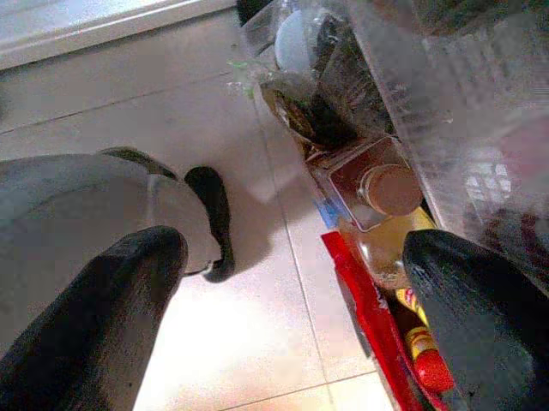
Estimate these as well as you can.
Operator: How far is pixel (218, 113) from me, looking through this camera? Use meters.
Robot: 0.592 meters
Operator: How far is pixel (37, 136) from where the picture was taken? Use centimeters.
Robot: 58.1 centimeters
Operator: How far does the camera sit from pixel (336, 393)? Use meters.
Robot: 0.694 meters
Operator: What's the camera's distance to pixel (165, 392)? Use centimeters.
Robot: 67.3 centimeters
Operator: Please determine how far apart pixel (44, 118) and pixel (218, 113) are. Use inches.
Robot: 11.4 inches
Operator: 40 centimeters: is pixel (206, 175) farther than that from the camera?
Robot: yes
